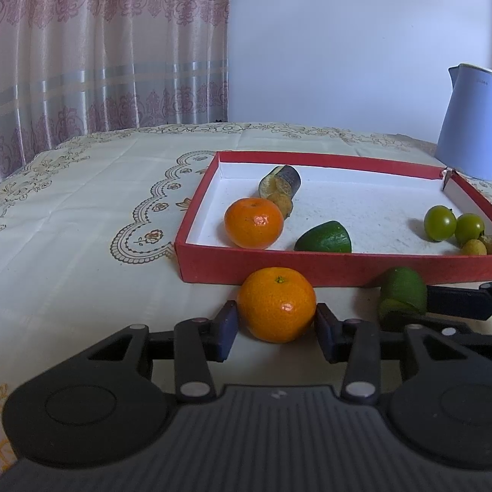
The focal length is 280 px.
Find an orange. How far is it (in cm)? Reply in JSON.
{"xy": [276, 299], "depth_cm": 13.1}
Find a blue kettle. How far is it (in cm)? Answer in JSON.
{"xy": [472, 144], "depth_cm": 43.2}
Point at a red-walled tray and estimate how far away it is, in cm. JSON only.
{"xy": [350, 190], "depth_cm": 32.0}
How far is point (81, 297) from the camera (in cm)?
16.2
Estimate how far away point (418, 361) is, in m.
0.065
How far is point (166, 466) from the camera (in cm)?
3.6
